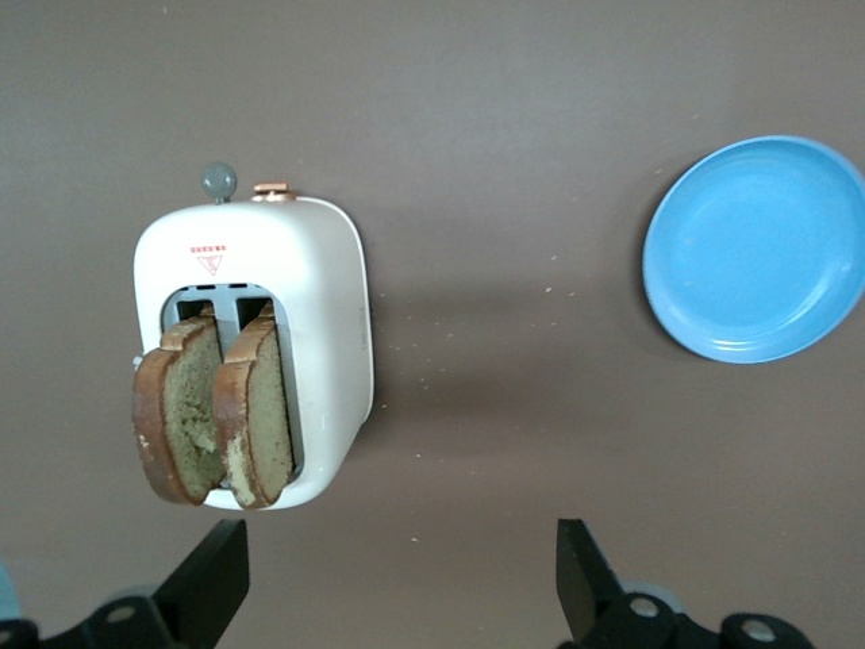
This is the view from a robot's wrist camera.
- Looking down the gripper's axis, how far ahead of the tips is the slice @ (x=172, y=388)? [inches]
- 5.5 in
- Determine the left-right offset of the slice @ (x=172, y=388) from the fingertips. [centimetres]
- 14.3 cm to the left
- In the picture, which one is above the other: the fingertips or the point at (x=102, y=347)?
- the point at (x=102, y=347)
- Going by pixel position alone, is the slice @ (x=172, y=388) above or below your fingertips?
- above
